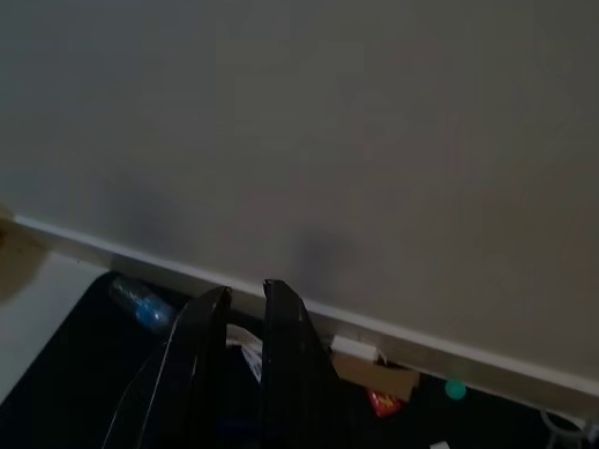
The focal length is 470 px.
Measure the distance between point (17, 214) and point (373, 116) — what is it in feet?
2.655

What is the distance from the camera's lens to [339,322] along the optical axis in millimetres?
697

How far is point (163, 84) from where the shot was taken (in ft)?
1.570

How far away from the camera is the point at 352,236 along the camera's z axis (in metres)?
0.546

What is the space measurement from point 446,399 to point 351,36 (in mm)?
529

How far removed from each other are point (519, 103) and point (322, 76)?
0.158 m

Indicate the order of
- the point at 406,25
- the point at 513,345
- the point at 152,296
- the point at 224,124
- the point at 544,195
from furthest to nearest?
the point at 152,296
the point at 513,345
the point at 224,124
the point at 544,195
the point at 406,25

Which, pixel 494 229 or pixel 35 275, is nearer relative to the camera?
pixel 494 229

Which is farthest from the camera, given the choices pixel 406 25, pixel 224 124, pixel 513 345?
pixel 513 345

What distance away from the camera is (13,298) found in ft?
2.997

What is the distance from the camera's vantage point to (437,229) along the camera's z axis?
48.4 cm

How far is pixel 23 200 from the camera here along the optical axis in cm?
85.9

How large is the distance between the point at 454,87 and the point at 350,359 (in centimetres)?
46.2

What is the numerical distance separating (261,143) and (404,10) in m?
0.203

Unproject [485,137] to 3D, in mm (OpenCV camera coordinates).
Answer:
(153, -71, 389)

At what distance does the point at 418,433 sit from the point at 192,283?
1.408 feet

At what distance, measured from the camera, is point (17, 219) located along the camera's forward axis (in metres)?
0.924

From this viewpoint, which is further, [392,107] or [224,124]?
[224,124]

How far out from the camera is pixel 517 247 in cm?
46.2

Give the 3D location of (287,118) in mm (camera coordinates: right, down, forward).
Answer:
(-11, -102, 451)

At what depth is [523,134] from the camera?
1.226 feet

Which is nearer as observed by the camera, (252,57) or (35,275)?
(252,57)

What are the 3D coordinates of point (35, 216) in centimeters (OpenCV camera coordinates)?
(-51.0, -1.6, 88.9)
